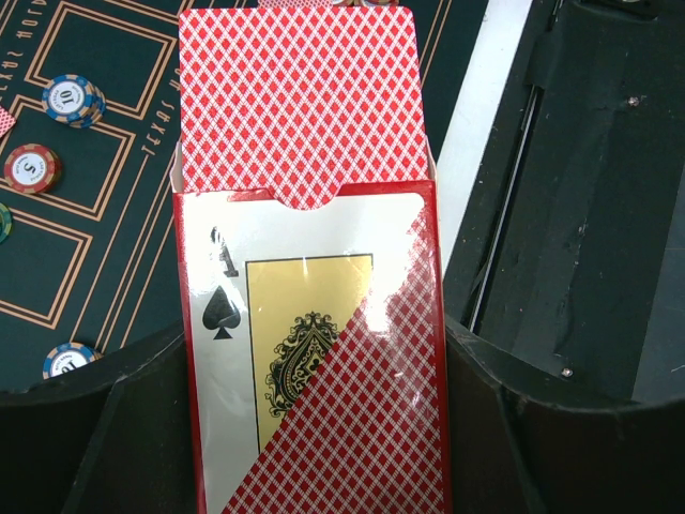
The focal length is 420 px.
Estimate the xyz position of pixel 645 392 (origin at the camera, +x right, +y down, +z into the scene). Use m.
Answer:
(0.247, 0.105, 0.336)

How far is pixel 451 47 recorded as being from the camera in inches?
14.45

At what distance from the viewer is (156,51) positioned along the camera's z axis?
14.11 inches

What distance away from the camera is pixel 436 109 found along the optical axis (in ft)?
1.180

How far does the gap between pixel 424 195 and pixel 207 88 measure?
60 mm

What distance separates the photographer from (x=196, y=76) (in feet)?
0.343

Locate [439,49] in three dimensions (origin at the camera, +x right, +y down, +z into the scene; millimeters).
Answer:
(87, -186, 366)

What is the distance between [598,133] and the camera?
36.1 cm

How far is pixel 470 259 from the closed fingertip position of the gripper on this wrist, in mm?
230

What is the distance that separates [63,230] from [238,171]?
309 mm

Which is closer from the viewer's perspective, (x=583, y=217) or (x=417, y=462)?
(x=417, y=462)

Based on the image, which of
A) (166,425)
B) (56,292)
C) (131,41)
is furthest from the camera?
(131,41)

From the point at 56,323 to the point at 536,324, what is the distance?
1.259ft

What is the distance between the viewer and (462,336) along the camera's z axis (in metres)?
0.108

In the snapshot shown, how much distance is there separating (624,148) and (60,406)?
432 mm

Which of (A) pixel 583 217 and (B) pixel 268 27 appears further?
(A) pixel 583 217

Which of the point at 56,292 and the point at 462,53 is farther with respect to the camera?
the point at 462,53

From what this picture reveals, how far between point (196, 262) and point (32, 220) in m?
0.324

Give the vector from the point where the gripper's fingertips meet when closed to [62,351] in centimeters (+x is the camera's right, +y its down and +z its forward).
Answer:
(-20.4, 5.1, 16.4)

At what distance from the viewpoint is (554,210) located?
0.352m

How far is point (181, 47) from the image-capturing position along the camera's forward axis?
10.5cm

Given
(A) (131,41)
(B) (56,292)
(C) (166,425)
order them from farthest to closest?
(A) (131,41) → (B) (56,292) → (C) (166,425)

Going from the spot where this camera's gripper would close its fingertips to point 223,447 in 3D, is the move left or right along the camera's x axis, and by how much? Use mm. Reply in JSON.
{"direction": "left", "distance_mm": 23}

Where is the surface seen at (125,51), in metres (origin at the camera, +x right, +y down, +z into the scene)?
(-0.184, -0.180, 0.358)

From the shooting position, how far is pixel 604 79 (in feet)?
1.205

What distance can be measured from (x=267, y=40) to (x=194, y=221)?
0.164ft

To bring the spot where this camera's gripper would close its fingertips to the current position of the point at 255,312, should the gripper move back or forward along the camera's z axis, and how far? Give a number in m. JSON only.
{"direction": "back", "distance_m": 0.050}
